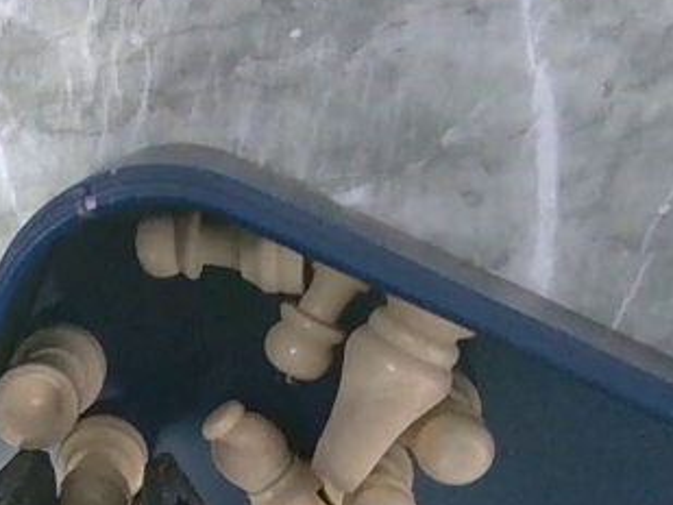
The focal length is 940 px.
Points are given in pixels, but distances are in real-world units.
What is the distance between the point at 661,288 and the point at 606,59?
40 millimetres

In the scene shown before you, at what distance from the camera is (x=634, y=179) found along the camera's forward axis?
0.560 ft

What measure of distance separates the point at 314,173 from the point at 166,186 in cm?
6.0

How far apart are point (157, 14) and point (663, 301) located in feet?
0.32

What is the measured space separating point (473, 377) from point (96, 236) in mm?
70

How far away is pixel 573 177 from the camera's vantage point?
0.17m

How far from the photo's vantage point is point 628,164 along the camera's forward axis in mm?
170

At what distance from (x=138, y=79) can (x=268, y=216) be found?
0.06m

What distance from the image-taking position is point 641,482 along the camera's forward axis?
0.18 m

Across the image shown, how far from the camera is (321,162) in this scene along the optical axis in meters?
0.16

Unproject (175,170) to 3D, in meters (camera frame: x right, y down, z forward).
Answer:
(-0.019, -0.009, 0.108)

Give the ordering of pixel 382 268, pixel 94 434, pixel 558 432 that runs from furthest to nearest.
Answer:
pixel 558 432 → pixel 94 434 → pixel 382 268

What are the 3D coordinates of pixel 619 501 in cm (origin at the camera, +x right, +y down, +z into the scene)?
(5.0, 4.5, 17.8)

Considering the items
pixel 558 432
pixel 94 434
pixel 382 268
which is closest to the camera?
pixel 382 268

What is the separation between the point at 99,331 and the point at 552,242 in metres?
0.08

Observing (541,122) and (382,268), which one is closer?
(382,268)

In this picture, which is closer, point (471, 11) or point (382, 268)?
point (382, 268)

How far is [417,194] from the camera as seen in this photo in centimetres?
16.7

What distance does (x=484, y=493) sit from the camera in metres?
0.17

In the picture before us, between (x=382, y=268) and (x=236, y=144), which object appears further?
(x=236, y=144)

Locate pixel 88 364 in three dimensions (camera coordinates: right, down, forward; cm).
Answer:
(-4.2, 1.9, 15.4)

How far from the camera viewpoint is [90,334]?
0.521 feet

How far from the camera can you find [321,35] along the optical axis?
16.1 centimetres
